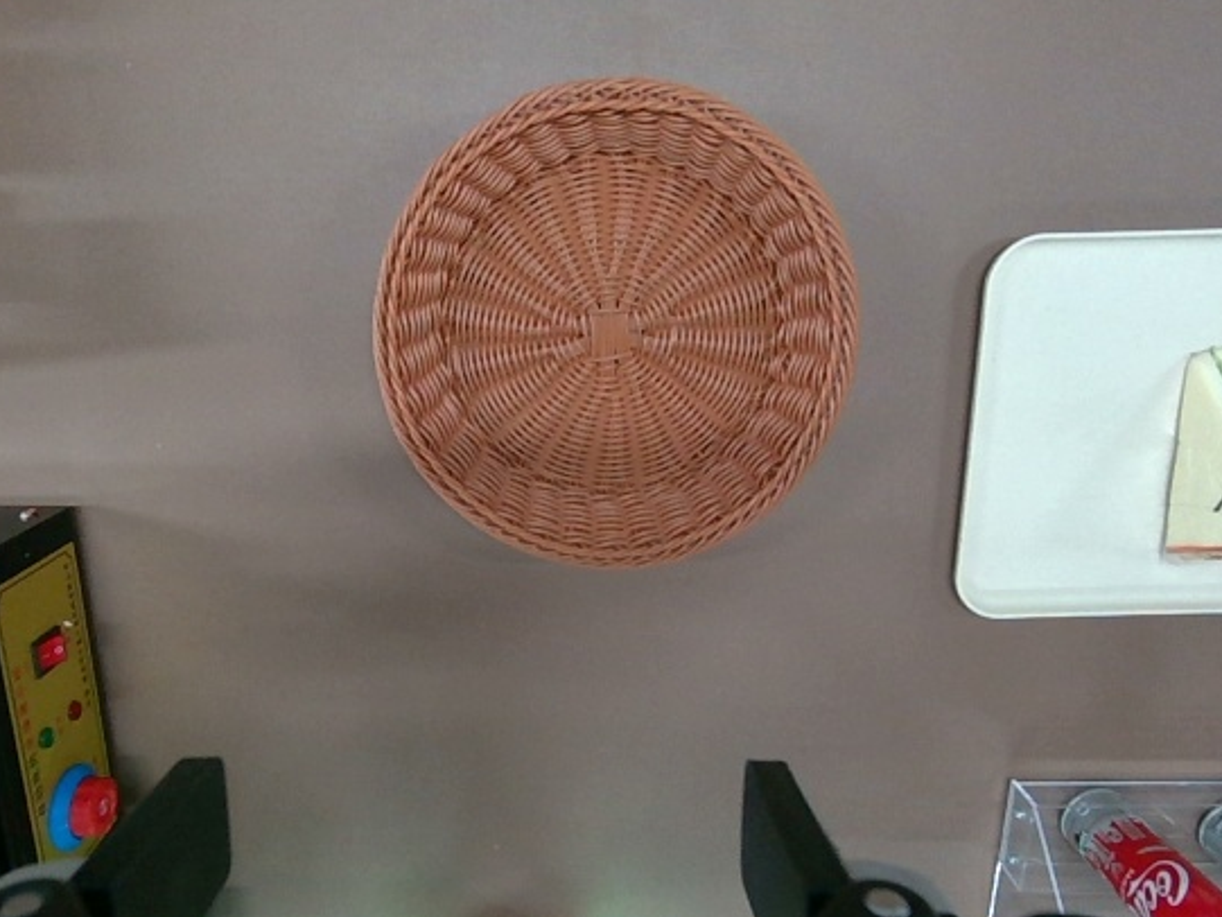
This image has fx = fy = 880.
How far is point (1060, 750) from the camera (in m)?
0.666
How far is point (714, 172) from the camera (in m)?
0.533
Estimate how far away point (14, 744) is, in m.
0.546
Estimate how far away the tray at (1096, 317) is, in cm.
61.8
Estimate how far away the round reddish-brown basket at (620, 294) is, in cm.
52.8
